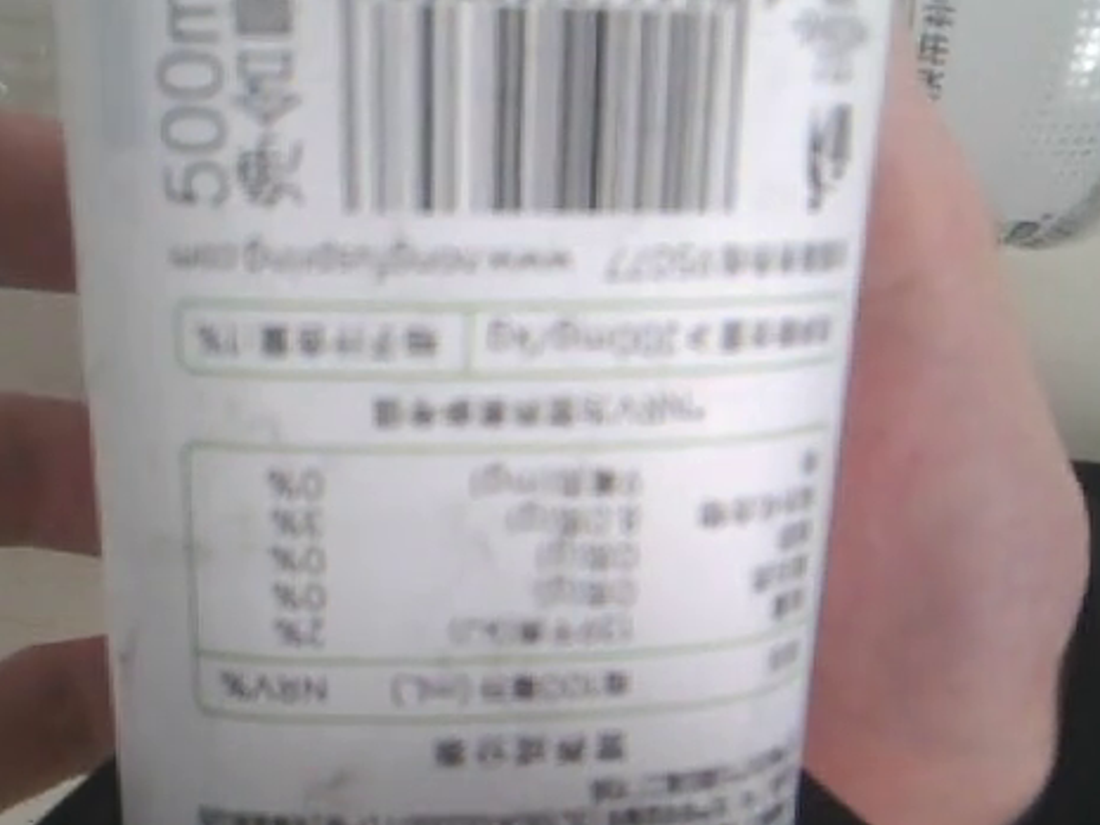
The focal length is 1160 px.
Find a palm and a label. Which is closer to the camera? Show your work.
Palm: pixel (947, 535), depth ≈ 14.3 cm
Label: pixel (474, 535), depth ≈ 7.7 cm
Compare the depths: 7.7 < 14.3
Answer: label
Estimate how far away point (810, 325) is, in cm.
7.9
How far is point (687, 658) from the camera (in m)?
0.082
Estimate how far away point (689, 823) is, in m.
0.085
